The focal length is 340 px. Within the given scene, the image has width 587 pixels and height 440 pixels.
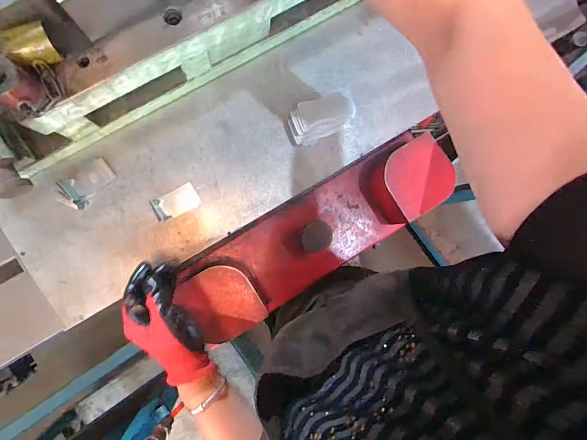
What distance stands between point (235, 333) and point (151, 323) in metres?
0.18

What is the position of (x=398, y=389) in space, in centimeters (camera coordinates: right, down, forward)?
(6.8, 11.0, 22.0)

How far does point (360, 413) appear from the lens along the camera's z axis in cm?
22.7

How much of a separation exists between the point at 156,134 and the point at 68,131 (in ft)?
0.38

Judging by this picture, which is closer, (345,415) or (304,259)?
(345,415)

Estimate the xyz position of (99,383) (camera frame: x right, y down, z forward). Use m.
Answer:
(-0.698, 0.589, 1.220)

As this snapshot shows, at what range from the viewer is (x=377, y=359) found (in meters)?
0.26

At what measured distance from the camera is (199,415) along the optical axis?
16.07 inches

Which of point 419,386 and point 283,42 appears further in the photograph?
point 283,42

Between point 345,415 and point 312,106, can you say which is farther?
point 312,106

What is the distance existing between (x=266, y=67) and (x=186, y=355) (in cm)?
44.2

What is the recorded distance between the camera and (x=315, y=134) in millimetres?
524

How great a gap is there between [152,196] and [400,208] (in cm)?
40.8

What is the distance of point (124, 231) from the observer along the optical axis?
1.699 feet

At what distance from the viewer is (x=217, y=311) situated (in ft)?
1.82

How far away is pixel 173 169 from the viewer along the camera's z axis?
20.67 inches

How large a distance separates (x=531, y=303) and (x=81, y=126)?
1.707ft

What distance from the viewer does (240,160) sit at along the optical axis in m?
0.54

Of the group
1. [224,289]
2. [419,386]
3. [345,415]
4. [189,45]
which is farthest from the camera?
[224,289]

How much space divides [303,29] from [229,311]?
0.47 metres

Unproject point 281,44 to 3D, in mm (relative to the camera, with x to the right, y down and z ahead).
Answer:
(-20, -286, 556)

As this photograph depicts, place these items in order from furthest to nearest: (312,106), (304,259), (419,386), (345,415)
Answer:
(304,259) > (312,106) > (345,415) > (419,386)

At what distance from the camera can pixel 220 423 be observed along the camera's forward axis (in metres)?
0.42
